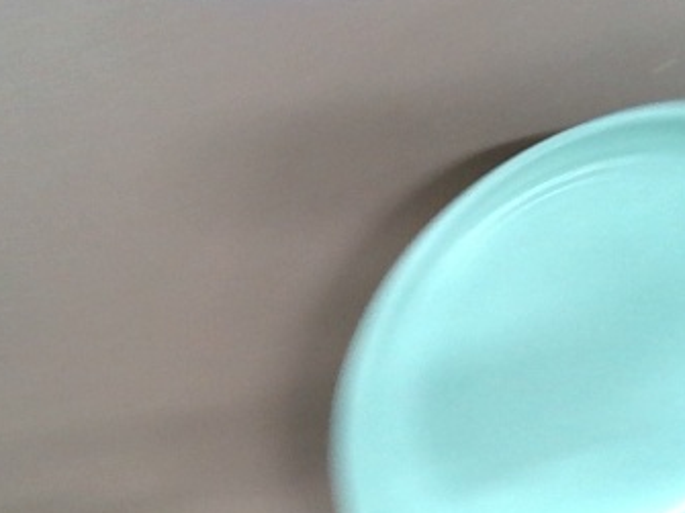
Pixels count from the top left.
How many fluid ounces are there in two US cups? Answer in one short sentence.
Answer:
Two US cups are 16 US fluid ounces.
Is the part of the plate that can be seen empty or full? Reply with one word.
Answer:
Empty
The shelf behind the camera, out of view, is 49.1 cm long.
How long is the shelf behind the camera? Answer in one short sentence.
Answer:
The shelf is 49.1 cm long.
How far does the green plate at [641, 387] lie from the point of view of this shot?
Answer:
The picture puts the green plate at [641, 387] at a depth of 26.4 cm.
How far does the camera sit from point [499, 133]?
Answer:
The range from the camera to point [499, 133] is 24.2 cm.
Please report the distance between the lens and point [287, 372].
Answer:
Seen from the camera, point [287, 372] lies at a depth of 25.2 cm.
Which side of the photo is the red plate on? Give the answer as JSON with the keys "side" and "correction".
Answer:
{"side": "right", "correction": "The plate is light teal, not red."}
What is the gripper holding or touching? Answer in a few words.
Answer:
Nothing that can be seen
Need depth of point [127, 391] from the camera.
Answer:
The depth of point [127, 391] is 24.7 cm.
